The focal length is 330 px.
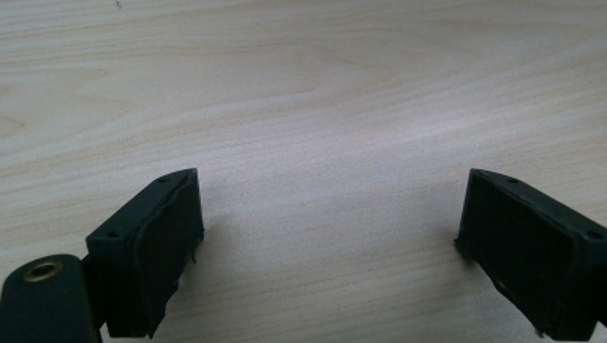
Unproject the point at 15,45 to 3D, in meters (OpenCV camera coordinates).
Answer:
(-0.131, -0.057, 0.146)

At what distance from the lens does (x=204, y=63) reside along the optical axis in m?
0.140

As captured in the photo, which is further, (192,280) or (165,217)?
(192,280)

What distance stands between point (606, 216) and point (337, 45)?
116 mm

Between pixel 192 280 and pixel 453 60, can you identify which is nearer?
pixel 192 280

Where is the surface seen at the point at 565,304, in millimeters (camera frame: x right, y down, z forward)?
(50, 26, 62)

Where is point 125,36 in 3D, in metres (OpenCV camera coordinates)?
(-0.082, -0.062, 0.148)

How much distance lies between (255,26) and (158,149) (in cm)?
7.4

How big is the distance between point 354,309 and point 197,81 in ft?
0.347

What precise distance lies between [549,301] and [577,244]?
1.4 centimetres

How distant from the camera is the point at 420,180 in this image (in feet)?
0.370

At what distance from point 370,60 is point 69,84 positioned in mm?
128

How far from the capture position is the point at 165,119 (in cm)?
12.6

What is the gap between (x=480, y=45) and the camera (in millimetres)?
143

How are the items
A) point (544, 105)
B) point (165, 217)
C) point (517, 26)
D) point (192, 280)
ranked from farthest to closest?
point (517, 26), point (544, 105), point (192, 280), point (165, 217)

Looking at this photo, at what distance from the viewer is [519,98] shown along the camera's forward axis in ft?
0.424

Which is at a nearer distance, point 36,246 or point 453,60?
point 36,246

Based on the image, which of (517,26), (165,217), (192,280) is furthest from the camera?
(517,26)

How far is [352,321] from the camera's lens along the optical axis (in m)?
0.092

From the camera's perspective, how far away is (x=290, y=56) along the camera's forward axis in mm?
141

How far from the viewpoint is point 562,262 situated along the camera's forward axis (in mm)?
62

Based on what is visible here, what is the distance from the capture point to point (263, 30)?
149 millimetres

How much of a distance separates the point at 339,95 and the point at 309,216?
5.3 cm
